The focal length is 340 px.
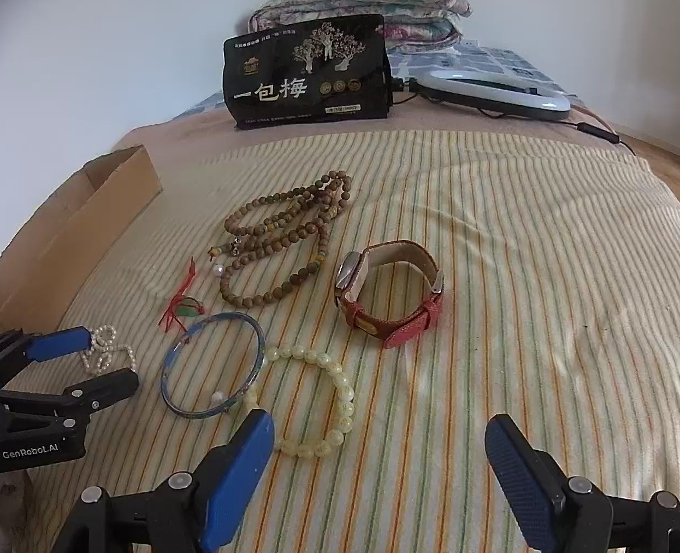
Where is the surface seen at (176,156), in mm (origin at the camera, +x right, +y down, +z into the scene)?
(-249, -187, 446)

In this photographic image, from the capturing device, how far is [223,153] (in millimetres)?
405

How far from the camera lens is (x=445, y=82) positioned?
0.41 metres

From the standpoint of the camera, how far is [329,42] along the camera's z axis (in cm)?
36.6

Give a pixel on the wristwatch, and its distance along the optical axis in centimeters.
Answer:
[390,294], 19.3 centimeters

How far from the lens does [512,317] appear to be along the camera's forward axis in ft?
0.55

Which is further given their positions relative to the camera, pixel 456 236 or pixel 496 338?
pixel 456 236

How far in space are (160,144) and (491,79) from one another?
2.042ft

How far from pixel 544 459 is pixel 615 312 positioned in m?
0.15

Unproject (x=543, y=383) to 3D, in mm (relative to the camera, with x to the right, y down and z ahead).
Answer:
(99, 50, 137)

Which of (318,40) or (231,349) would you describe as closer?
(231,349)

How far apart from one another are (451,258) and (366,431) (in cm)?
12.0

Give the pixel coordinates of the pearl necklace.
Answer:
[106,354]

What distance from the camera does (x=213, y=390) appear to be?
0.545 ft

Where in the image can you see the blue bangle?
(215, 365)

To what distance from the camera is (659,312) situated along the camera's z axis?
148 mm

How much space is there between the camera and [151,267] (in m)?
0.25

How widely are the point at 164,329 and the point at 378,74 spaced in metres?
0.37

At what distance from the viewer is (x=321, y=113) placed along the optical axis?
421 millimetres

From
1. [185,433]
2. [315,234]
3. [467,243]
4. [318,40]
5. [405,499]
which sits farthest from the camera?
[318,40]

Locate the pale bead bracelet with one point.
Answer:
(330, 392)
